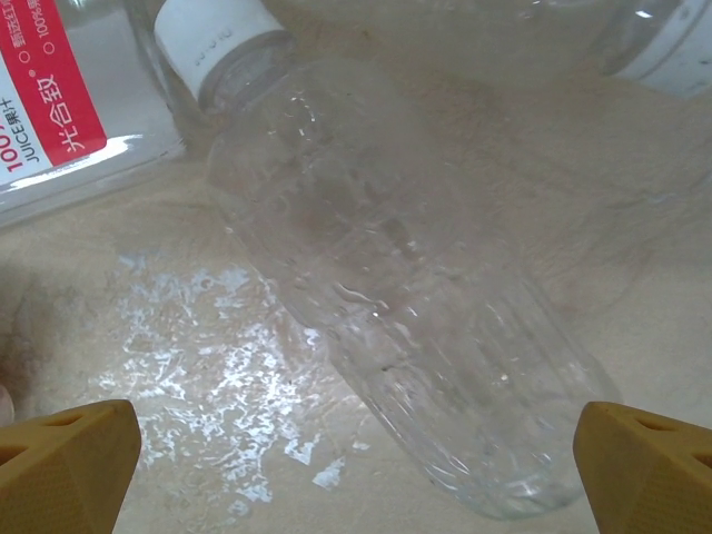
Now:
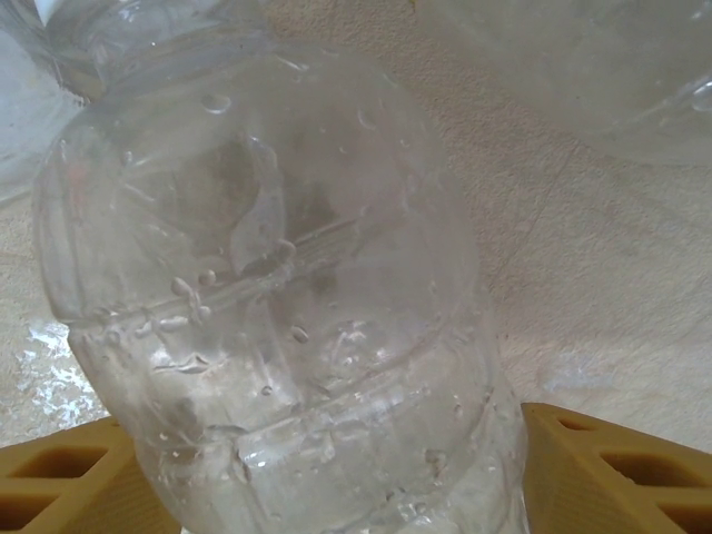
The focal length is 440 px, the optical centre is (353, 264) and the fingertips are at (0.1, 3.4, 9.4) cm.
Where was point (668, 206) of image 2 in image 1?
[554, 160]
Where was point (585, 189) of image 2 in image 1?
[492, 149]
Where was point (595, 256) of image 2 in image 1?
[506, 197]
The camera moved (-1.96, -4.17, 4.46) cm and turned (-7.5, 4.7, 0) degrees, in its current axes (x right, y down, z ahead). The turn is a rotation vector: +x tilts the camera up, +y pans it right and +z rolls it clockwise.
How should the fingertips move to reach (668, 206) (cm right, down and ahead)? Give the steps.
Same point in image 1: (554, 160)
Lens distortion: small
Corrected for the turn = (554, 160) rotated by (7.5, -4.7, 0) degrees = (519, 102)
Parallax in x = 519 - 668 = -149 px
Pixels from centre = 519 - 353 = 166 px
Depth = (focal length * move right - pixels from centre * move ahead) / parallax = (440 * (-1.96) - 166 * 4.46) / (-149) = (-862.4 - 740.36) / (-149) = -1602.76 / (-149) = 10.8 cm
Right of the camera = (x - centre x) * depth / focal length = (668 - 353) * 10.8 / 440 = 7.7 cm
Down from the camera = (y - centre y) * depth / focal length = (206 - 264) * 10.8 / 440 = -1.4 cm
From the fingertips = (right, down, depth) - fingertips = (7.7, -1.4, 10.8) - (0.1, 3.4, 9.4) = (7.6, -4.8, 1.4) cm
Between the fingers? no
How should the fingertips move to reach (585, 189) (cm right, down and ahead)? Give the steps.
Same point in image 1: (492, 149)
Lens distortion: small
Corrected for the turn = (492, 149) rotated by (7.5, -4.7, 0) degrees = (458, 88)
Parallax in x = 458 - 585 = -127 px
Pixels from centre = 458 - 353 = 105 px
Depth = (focal length * move right - pixels from centre * move ahead) / parallax = (440 * (-1.96) - 105 * 4.46) / (-127) = (-862.4 - 468.3) / (-127) = -1330.7 / (-127) = 10.5 cm
Right of the camera = (x - centre x) * depth / focal length = (585 - 353) * 10.5 / 440 = 5.5 cm
Down from the camera = (y - centre y) * depth / focal length = (189 - 264) * 10.5 / 440 = -1.8 cm
From the fingertips = (right, down, depth) - fingertips = (5.5, -1.8, 10.5) - (0.1, 3.4, 9.4) = (5.4, -5.2, 1.1) cm
Between the fingers? no
